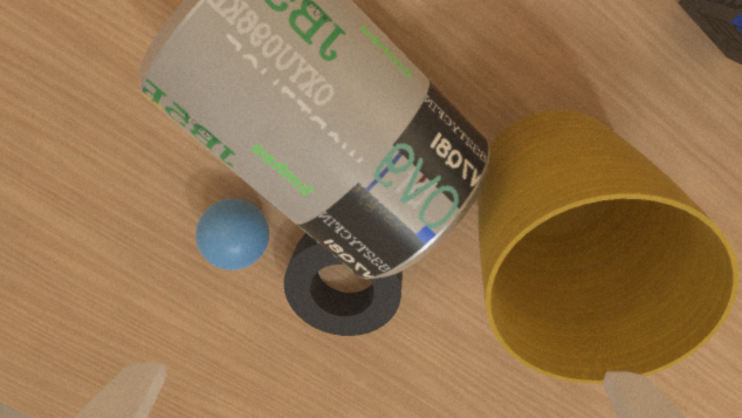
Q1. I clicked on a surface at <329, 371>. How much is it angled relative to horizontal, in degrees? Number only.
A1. 0

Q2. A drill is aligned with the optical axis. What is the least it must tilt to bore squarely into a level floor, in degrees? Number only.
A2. 30

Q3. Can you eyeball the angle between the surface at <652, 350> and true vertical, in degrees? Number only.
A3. 1

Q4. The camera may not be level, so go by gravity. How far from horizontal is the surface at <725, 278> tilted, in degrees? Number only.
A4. 90

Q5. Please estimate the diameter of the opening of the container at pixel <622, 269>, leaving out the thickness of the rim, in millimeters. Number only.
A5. 71

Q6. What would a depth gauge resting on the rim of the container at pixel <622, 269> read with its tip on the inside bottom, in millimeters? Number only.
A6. 84

